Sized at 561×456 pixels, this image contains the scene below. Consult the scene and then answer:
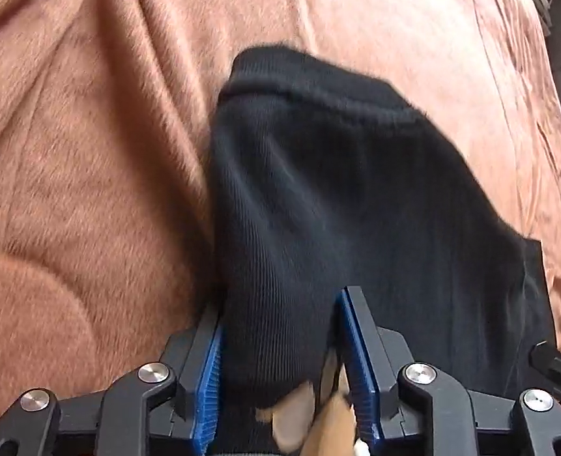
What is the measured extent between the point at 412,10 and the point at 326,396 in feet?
0.914

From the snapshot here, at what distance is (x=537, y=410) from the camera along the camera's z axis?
0.062 metres

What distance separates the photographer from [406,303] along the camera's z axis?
15.8 cm

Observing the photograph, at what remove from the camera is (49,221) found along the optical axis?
95mm

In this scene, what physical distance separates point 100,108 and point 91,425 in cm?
8.7

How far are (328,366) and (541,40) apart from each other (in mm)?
677

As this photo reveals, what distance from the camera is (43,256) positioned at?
93 millimetres

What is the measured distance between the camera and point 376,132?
0.470 feet

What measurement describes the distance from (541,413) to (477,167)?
9.88 inches

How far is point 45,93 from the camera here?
9.8 centimetres

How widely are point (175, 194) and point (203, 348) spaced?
0.164 feet

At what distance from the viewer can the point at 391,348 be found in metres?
0.091

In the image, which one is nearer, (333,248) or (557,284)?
(333,248)

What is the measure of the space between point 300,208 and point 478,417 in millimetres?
77

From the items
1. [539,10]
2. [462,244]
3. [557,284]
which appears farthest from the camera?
[539,10]

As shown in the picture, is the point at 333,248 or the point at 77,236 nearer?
the point at 77,236

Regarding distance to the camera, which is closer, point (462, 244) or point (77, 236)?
point (77, 236)

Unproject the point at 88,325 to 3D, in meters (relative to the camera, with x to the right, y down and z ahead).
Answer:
(-0.052, 0.027, 0.098)

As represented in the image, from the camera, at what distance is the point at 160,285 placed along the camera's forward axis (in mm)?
113

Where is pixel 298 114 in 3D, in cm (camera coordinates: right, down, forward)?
(0.6, -3.7, 12.9)

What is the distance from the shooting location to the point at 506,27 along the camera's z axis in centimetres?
43.8

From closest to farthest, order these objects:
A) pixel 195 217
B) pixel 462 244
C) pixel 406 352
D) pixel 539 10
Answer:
pixel 406 352 < pixel 195 217 < pixel 462 244 < pixel 539 10

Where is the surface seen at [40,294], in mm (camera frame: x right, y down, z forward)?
(-62, 19, 91)
